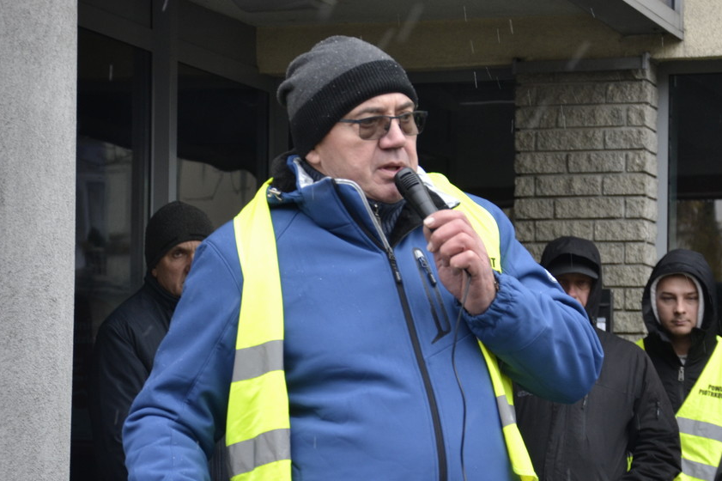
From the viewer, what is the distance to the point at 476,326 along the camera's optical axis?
266cm

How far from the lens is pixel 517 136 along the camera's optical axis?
8216 mm

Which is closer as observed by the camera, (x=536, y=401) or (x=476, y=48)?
(x=536, y=401)

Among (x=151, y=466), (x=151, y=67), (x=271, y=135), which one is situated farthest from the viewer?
(x=271, y=135)

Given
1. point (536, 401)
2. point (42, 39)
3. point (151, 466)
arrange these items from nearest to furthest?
point (151, 466), point (42, 39), point (536, 401)

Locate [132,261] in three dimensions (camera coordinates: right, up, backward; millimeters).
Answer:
(-1324, -122, -7538)

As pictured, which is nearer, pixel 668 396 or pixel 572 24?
pixel 668 396

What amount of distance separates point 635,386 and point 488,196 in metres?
3.34

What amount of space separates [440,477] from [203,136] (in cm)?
579

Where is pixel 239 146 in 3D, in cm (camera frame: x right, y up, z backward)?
(-81, 62, -864)

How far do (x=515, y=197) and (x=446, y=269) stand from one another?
568 cm

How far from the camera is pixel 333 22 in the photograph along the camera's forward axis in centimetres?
839

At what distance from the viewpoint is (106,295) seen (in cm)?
738

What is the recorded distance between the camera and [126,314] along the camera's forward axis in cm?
534

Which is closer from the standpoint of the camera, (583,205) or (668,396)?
(668,396)

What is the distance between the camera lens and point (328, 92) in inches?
114

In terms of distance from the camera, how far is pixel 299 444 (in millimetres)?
2676

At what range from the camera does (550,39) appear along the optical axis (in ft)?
26.5

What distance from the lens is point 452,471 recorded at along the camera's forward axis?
103 inches

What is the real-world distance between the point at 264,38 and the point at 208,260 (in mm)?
5948

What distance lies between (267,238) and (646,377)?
3.23 m

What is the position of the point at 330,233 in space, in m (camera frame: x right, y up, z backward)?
(-0.07, 0.02, -2.83)

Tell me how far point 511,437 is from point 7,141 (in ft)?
6.45
